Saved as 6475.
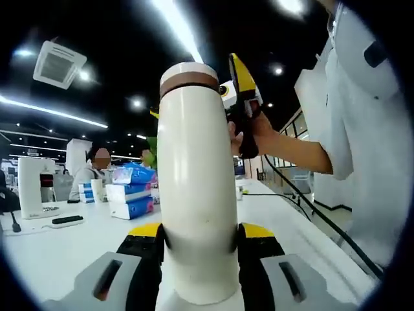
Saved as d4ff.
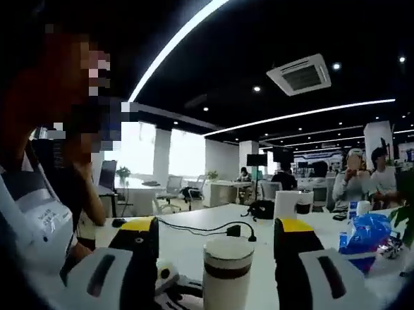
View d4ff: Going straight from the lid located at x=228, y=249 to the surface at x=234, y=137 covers 252.3 inches.
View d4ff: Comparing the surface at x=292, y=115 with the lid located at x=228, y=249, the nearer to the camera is the lid located at x=228, y=249.
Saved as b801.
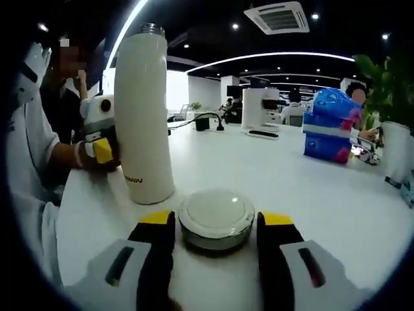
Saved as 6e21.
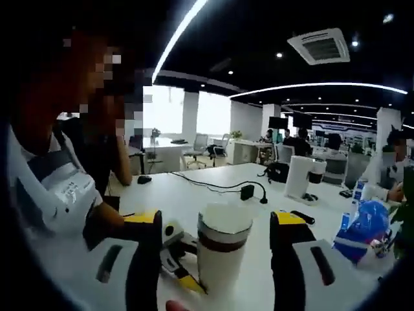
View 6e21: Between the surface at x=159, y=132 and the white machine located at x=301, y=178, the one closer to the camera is the white machine located at x=301, y=178.
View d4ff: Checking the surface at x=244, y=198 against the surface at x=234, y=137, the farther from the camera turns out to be the surface at x=234, y=137.
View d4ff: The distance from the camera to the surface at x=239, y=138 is 254.8 inches.
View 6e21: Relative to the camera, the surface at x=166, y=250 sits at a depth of 8.1 inches.
